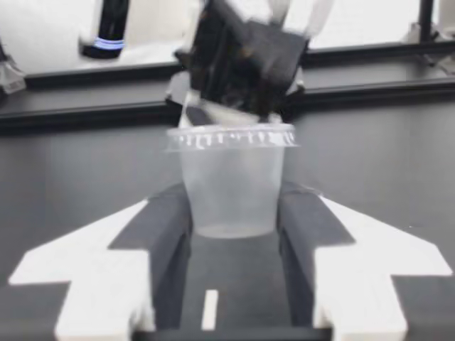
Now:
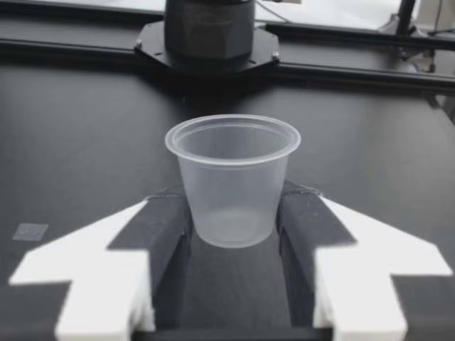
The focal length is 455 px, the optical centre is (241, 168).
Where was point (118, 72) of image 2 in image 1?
[153, 124]
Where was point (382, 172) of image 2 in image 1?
[421, 182]
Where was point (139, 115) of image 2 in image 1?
[177, 162]
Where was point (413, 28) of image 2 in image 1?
[436, 33]
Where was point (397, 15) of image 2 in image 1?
[417, 23]
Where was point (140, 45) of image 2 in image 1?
[170, 95]
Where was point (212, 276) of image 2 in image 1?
[262, 309]
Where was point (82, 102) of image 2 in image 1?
[124, 158]
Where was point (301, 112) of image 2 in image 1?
[332, 135]
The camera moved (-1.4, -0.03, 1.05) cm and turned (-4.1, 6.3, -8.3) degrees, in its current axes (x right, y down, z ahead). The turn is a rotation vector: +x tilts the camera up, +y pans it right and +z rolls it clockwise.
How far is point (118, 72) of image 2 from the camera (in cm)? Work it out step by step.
Match in image 1: (153, 124)
Lens distortion: small
Corrected for the turn = (153, 124) rotated by (4.1, -6.3, 8.3) degrees = (109, 73)
Parallax in x = 109 - 118 = -9 px, too small to triangulate
Depth: about 59.7 cm
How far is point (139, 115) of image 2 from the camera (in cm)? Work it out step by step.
Match in image 1: (177, 162)
Lens distortion: small
Corrected for the turn = (177, 162) rotated by (4.1, -6.3, 8.3) degrees = (129, 116)
Parallax in x = 129 - 139 = -10 px
Pixels from centre = 129 - 241 = -112 px
Depth = (focal length * move right - pixels from centre * move ahead) / parallax = (455 * (-1.4) - (-112) * 1.05) / (-10) = (-637 - (-117.6)) / (-10) = -519.4 / (-10) = 51.9 cm
